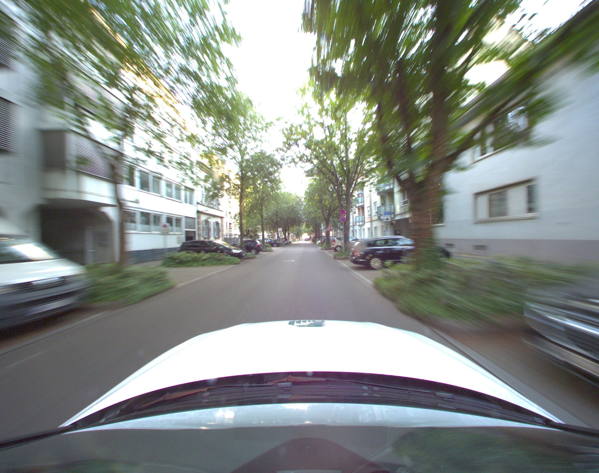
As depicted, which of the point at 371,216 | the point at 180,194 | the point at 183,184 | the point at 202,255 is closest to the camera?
the point at 183,184

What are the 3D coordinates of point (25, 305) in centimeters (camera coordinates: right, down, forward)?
(-454, 113, 366)

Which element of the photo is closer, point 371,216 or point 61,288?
point 61,288

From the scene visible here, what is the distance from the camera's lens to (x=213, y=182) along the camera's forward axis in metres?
14.7

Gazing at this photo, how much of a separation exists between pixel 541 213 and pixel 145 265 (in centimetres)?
1428

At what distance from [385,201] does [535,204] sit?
18.0 meters

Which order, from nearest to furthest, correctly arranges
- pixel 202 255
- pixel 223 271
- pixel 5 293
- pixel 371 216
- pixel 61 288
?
pixel 5 293
pixel 61 288
pixel 223 271
pixel 202 255
pixel 371 216

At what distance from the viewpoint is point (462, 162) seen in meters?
5.16

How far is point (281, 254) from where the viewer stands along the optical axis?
20.2 meters

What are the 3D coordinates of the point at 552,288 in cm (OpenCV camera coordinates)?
(276, 59, 248)

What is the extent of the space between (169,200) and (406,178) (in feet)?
62.4

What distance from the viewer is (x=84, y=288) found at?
4.69 meters

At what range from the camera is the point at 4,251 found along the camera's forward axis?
13.1 ft

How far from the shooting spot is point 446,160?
179 inches

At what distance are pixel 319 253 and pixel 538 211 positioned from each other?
14.4 m

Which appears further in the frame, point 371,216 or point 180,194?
point 371,216

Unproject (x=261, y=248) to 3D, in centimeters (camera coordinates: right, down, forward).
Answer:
(-444, 140, 2376)

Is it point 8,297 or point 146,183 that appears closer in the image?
point 8,297

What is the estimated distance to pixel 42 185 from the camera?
956cm

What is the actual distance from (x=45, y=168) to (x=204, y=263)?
791 centimetres

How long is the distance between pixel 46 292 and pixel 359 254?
30.9 feet

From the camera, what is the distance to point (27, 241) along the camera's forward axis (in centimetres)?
483

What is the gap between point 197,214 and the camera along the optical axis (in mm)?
23152
